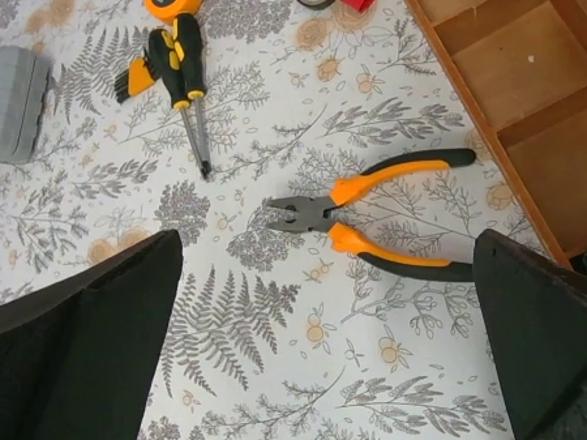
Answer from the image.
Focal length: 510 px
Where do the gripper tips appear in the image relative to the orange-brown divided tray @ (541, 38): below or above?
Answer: below
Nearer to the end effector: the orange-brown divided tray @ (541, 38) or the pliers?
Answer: pliers
